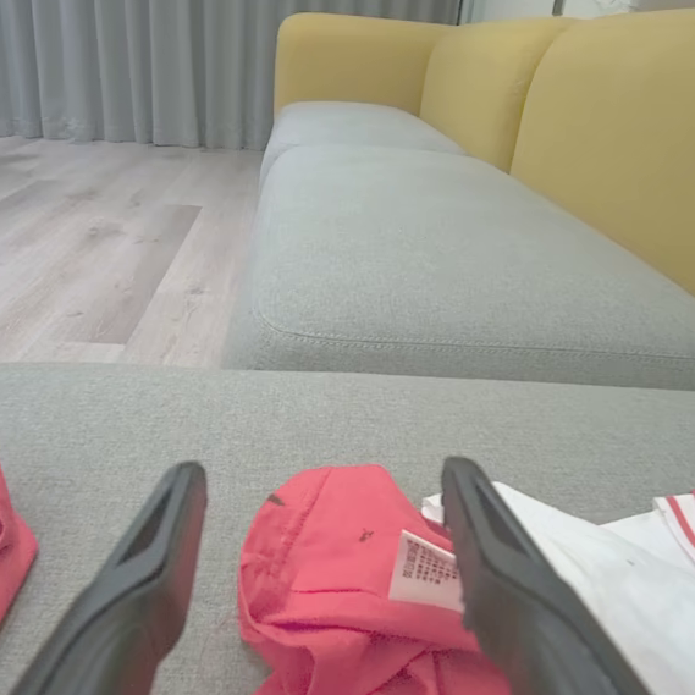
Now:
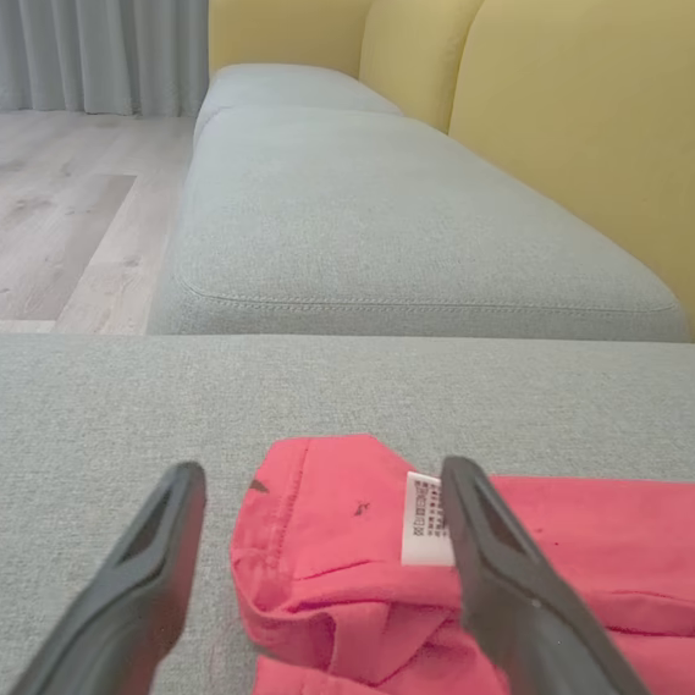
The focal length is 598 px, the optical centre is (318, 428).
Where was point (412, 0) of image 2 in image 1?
[475, 42]
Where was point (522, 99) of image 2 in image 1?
[587, 143]
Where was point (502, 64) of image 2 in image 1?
[568, 107]
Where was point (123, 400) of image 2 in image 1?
[224, 433]
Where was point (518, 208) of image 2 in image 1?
[585, 252]
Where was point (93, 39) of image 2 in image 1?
[164, 76]
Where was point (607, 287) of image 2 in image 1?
[677, 335]
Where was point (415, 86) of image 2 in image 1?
[478, 125]
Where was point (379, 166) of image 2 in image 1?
[446, 208]
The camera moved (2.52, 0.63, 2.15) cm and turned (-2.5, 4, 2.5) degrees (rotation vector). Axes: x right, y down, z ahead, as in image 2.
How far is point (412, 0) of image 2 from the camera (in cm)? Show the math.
In image 1: (475, 42)
Lens distortion: too large to triangulate
Depth ≈ 175.6 cm
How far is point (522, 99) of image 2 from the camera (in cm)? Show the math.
In image 1: (587, 143)
Lens distortion: small
Without the rotation = (587, 143) rotated by (2.5, -4, -2.5) degrees = (531, 108)
Disparity in x = 531 - 522 = 9 px, too small to triangulate
Depth ≈ 108.9 cm
